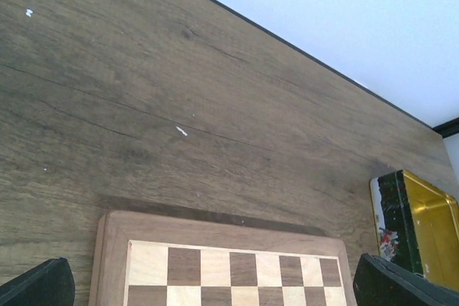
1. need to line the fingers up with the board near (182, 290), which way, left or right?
I'd say left.
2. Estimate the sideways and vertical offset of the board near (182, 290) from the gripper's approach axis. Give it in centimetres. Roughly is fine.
Go 2 centimetres left and 12 centimetres down.
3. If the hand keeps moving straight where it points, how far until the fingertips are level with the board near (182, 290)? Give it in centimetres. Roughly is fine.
Around 11 centimetres to go.
